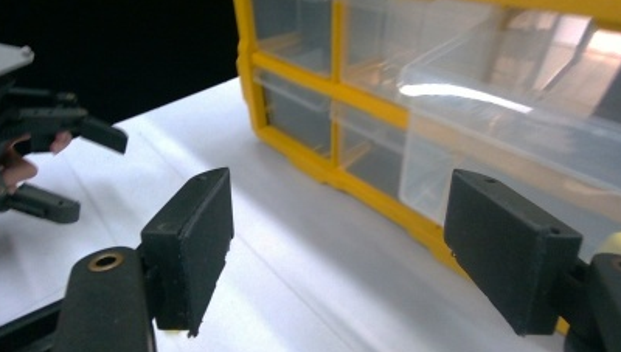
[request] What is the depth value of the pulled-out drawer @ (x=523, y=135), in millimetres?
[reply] ~118 mm
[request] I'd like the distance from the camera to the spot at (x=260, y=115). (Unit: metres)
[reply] ~0.417 m
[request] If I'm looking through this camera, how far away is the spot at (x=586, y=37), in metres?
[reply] ~0.165 m
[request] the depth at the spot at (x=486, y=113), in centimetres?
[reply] ~12.2 cm
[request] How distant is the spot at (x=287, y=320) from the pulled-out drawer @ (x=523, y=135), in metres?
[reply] ~0.213 m
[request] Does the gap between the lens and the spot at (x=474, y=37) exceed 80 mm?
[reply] yes
